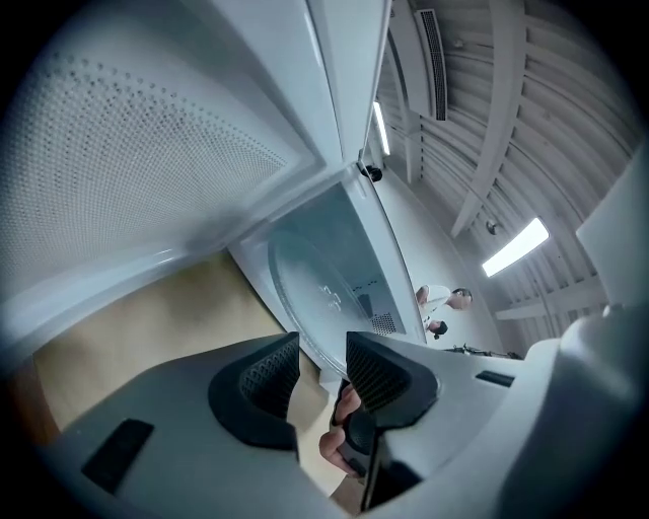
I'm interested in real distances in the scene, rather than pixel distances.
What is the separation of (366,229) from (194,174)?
182 mm

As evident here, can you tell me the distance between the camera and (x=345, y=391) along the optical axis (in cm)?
12.6

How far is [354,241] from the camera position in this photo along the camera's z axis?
1.510ft

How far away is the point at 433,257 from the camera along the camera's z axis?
261.4 cm

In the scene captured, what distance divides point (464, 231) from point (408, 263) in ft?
4.519

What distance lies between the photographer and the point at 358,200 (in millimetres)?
182

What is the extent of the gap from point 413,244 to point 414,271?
56.0 cm

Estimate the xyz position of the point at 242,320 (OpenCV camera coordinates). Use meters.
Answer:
(-0.134, 0.099, 0.221)

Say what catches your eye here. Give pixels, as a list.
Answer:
- plate (313,294)
- perforated white door (133,152)

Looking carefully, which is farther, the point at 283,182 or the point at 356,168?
the point at 356,168

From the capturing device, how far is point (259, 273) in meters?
0.243

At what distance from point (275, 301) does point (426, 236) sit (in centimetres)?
338.5

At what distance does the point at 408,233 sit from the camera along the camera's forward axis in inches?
118.12

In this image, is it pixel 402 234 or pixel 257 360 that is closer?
pixel 257 360

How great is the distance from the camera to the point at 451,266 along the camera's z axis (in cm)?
239.8

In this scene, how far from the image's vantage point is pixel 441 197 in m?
2.771

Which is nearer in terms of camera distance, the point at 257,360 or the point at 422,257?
the point at 257,360

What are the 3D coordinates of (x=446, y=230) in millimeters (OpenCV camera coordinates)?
(2472, -599, 2628)
